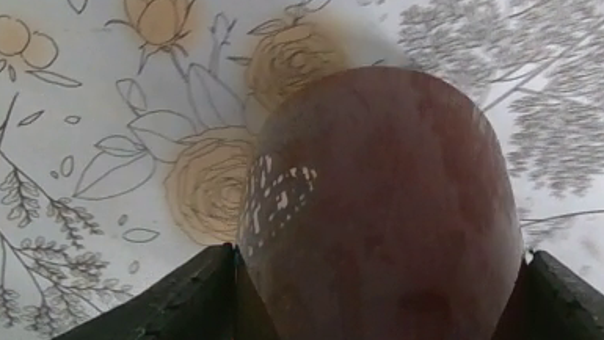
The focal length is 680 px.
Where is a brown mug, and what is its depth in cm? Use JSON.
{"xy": [382, 303], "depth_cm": 10.2}
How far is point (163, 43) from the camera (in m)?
0.178
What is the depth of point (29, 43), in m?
0.174
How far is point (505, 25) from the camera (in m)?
0.189
